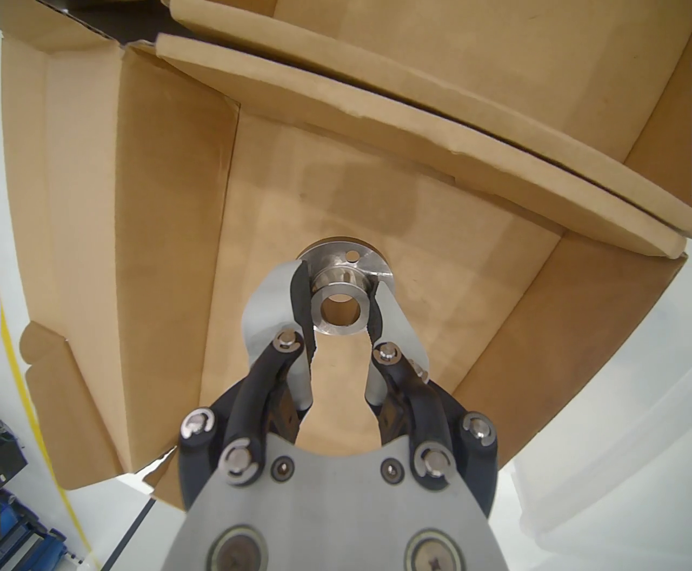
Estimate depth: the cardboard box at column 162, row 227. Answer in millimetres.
The depth is 140 millimetres.
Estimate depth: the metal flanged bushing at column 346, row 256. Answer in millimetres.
The depth is 138 millimetres.
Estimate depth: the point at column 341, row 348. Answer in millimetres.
The depth is 197 millimetres.
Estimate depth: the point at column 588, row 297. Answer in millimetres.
The depth is 116 millimetres.
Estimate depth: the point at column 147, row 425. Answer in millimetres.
The depth is 201 millimetres.
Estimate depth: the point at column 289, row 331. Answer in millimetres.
The depth is 95 millimetres.
